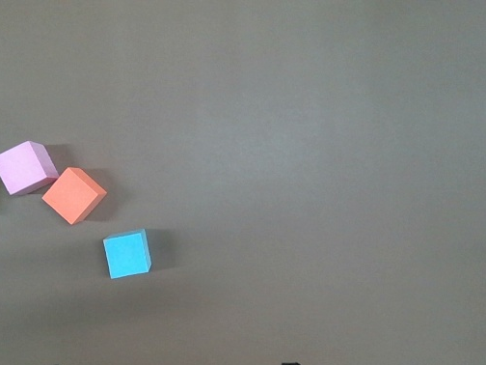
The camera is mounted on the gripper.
If a grasp were aimed at the exact centre of this view, on which side of the gripper would the light blue block at (127, 251) be, left or right?
left
Suppose someone exchanges the positions of the light blue block at (127, 251) and the purple block at (26, 169); where would the purple block at (26, 169) sit relative to the light blue block at (127, 251) in the photo, right or left?
right
Which way does the orange block at (73, 195) travel if it's shoved outward, away from the photo's middle, right or left?
left
